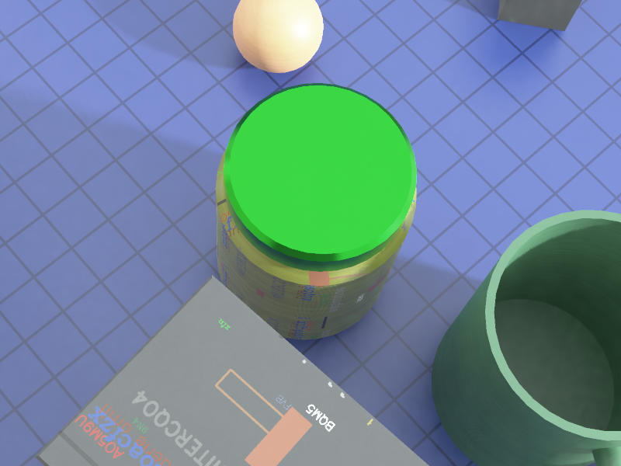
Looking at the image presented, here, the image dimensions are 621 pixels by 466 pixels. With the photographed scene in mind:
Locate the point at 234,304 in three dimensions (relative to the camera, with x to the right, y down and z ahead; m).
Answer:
(-0.020, 0.019, 0.291)

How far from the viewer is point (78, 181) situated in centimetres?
47.9

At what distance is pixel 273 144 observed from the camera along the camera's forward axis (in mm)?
381

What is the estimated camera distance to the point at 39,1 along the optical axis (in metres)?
0.51

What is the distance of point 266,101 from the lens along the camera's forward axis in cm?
38.6

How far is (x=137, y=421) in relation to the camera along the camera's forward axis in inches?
10.98

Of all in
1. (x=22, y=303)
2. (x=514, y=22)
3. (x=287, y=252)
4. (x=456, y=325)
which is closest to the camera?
(x=287, y=252)

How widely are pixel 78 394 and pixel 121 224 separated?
7.4 centimetres

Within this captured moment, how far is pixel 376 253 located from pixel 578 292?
0.11m

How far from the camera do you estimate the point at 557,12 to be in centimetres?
50.7

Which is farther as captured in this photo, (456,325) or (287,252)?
(456,325)

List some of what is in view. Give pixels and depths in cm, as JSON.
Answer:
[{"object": "jar", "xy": [313, 207], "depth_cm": 37.4}]

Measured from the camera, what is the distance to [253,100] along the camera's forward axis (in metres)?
0.50

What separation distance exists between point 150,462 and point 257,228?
11.3cm

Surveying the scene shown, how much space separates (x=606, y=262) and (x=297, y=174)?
0.404 feet

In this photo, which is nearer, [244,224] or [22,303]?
[244,224]

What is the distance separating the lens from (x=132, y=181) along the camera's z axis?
481 mm

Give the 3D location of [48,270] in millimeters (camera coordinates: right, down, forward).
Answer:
(-109, 16, 465)
